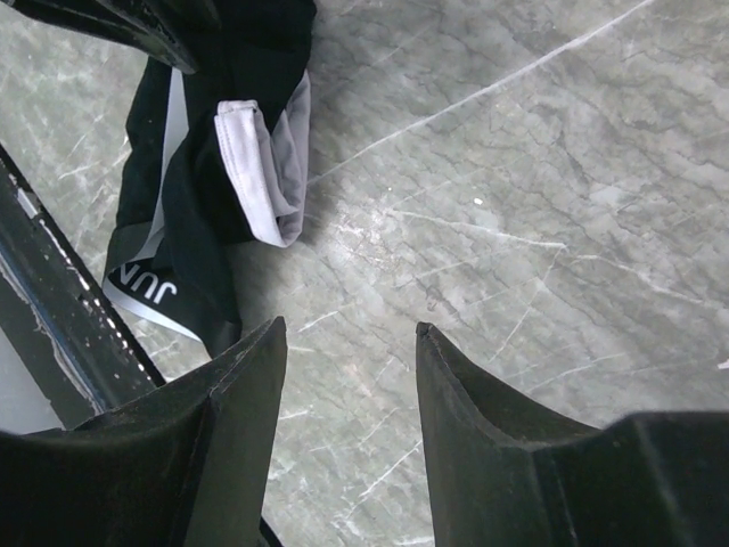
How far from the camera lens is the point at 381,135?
0.868 ft

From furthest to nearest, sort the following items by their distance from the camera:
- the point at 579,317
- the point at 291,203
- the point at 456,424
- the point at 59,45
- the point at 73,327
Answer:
the point at 73,327 → the point at 59,45 → the point at 291,203 → the point at 579,317 → the point at 456,424

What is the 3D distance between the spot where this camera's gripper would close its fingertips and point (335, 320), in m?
0.143

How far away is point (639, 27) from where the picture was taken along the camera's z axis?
0.207 metres

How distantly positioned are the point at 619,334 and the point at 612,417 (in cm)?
4.0

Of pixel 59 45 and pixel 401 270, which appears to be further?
pixel 59 45

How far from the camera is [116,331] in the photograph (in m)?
0.378

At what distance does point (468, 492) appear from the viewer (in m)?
0.068

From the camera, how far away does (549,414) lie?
0.080 meters

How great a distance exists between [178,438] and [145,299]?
11.84 inches

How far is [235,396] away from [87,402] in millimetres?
372

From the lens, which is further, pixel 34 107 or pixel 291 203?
pixel 34 107

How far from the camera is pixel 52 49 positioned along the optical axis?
1.223ft

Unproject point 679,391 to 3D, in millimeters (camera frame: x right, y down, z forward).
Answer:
(140, 52, 218)

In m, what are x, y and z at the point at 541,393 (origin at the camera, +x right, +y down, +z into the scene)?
(0.088, 0.060, 0.245)

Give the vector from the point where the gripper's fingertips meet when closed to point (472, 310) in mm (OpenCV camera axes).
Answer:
(61, 1, 105)

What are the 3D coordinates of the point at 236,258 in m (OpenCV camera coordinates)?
(-0.083, -0.010, 0.319)

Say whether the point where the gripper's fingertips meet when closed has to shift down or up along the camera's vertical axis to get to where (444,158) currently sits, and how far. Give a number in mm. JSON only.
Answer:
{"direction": "up", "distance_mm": 76}

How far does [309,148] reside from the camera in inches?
11.23

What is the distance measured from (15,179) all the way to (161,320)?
0.676 feet

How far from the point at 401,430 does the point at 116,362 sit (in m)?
0.237

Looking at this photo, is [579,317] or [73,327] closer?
[579,317]

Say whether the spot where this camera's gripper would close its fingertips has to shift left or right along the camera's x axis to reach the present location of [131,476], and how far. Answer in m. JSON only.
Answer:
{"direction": "left", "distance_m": 0.020}

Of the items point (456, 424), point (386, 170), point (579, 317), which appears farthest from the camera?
point (386, 170)

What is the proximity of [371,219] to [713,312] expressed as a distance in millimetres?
166

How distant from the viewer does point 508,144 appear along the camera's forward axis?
23.7cm

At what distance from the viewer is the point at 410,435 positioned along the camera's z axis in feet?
0.917
